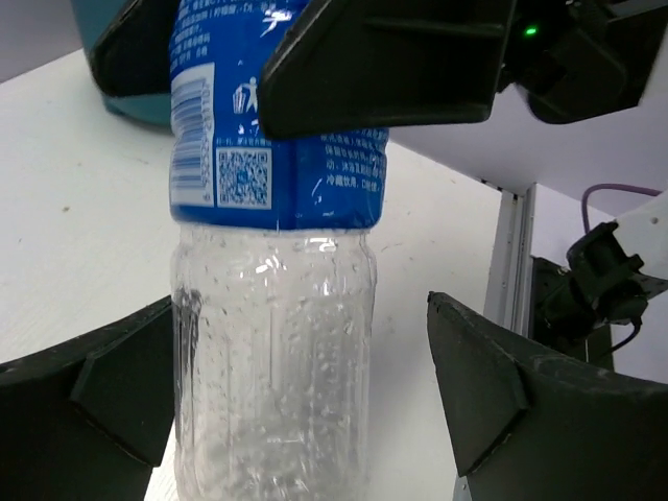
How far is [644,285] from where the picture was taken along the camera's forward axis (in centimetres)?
40.0

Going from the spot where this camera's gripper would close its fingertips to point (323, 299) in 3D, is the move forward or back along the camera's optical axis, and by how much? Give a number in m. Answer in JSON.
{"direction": "back", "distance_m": 0.048}

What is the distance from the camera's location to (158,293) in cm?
41.1

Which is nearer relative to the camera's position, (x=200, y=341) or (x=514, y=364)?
(x=514, y=364)

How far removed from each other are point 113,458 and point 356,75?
102 mm

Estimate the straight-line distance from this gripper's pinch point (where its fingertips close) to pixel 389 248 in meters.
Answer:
0.390

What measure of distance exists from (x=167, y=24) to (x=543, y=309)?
0.517m

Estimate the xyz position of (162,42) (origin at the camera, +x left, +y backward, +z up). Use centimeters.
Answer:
(4.9, -12.2, 6.4)

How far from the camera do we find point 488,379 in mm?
91

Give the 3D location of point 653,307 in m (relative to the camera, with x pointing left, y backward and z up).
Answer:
(-0.467, -0.577, -0.075)

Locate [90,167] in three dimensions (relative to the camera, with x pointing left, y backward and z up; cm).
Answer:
(28.5, -49.0, 10.5)

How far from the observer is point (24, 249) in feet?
1.326

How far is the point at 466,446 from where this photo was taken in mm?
107

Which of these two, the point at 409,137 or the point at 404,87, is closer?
the point at 404,87

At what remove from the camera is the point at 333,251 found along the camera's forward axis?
10.1 centimetres

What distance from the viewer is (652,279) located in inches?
15.40

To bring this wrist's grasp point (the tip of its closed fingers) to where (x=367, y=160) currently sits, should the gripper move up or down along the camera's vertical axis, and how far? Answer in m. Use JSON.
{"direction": "up", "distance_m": 0.041}

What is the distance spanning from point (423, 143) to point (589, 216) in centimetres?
30.6

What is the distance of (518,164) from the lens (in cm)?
69.8

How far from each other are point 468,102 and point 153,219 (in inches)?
16.53

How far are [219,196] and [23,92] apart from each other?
616mm

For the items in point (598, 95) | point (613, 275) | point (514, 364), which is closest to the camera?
point (514, 364)

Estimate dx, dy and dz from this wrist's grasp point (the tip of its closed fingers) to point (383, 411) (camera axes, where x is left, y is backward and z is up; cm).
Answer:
(-6.1, -24.5, -13.5)

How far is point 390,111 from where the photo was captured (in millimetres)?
103

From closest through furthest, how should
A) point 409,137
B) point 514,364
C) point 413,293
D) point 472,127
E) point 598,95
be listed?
point 514,364 → point 598,95 → point 413,293 → point 472,127 → point 409,137

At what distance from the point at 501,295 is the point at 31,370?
53.3 centimetres

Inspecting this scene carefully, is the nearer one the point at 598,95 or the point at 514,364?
the point at 514,364
